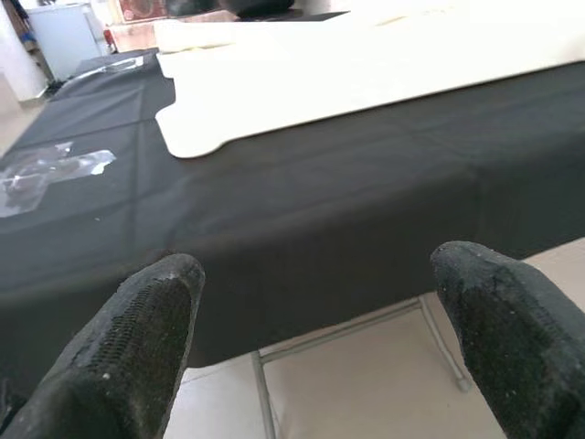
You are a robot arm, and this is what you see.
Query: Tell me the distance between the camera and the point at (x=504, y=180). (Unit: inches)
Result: 11.6
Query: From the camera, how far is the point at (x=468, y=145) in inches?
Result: 12.5
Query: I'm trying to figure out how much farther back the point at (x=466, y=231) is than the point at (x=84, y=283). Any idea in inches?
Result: 2.6
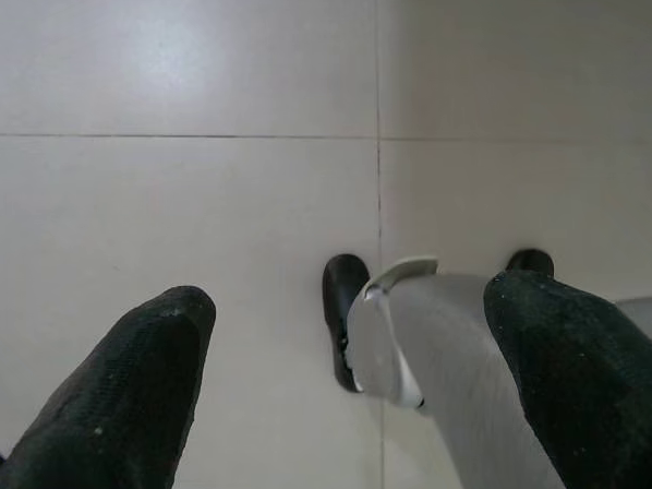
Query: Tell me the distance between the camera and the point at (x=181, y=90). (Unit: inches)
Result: 24.6
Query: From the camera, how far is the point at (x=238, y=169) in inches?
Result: 24.8
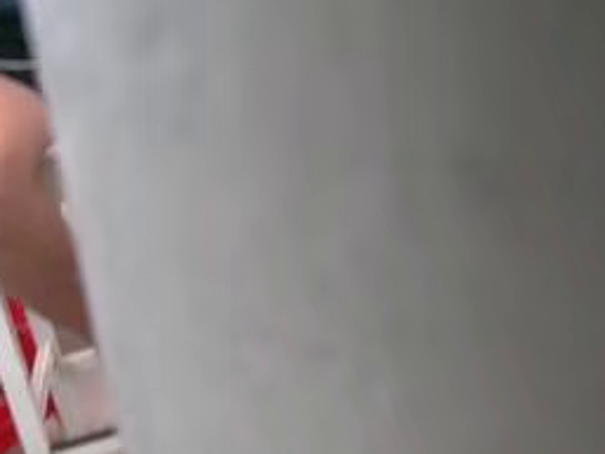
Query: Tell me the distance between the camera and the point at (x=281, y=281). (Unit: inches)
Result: 2.0
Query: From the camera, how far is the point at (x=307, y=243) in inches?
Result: 1.9
